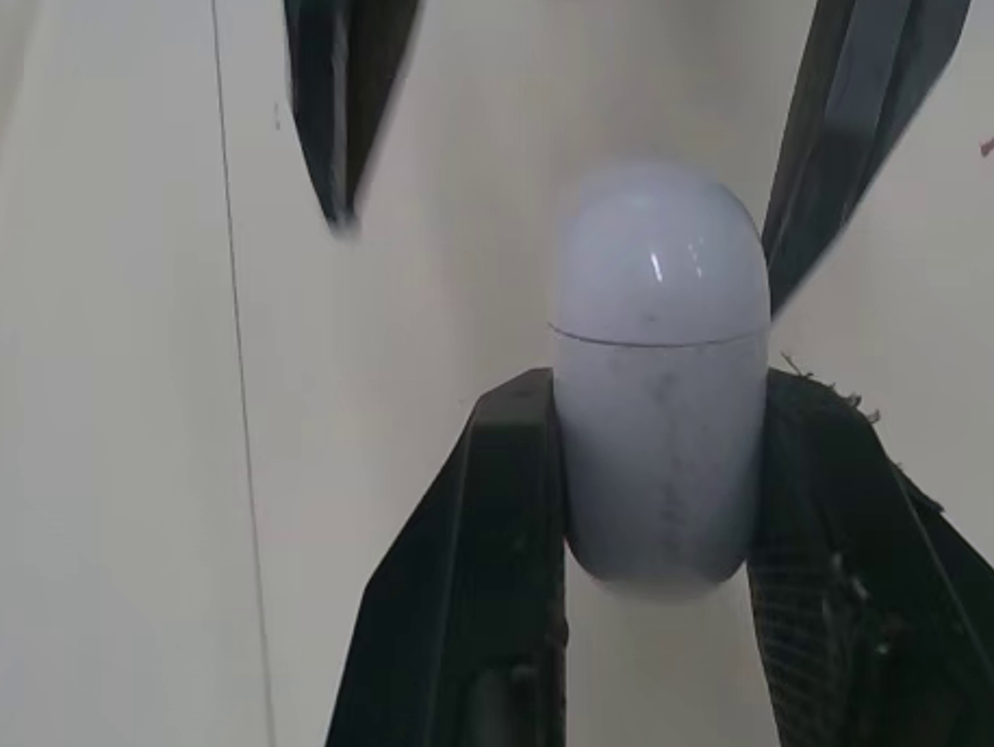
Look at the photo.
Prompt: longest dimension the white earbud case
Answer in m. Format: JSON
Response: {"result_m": 0.041}

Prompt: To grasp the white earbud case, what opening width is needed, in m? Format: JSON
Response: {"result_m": 0.020}

